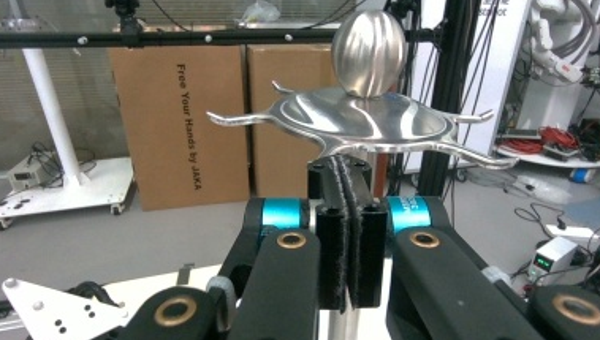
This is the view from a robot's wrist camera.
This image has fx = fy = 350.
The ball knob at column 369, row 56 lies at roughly 0.14m from the camera.
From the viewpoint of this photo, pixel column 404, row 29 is 1.18m away.
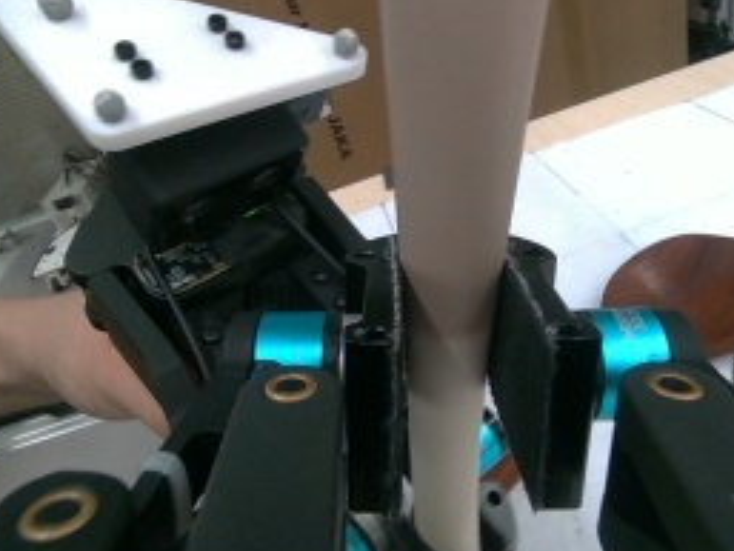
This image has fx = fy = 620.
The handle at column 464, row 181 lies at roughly 0.08m from the camera.
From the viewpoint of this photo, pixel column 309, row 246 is 0.18m away.
